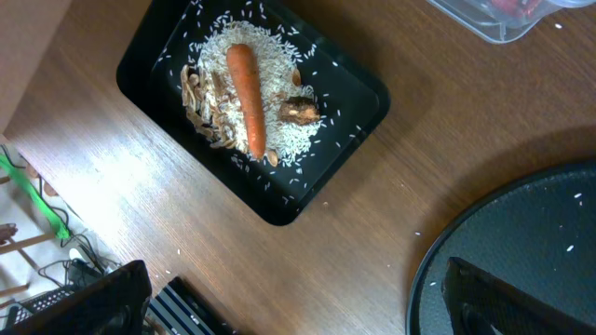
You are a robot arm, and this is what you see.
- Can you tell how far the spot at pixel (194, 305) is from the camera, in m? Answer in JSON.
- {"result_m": 0.416}
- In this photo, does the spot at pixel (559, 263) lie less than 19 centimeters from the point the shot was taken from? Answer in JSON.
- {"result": false}
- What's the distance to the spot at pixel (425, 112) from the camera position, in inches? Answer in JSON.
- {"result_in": 12.3}
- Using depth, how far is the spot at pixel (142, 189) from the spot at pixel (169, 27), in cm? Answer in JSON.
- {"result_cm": 21.5}
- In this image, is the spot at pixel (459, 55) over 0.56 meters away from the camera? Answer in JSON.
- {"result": false}
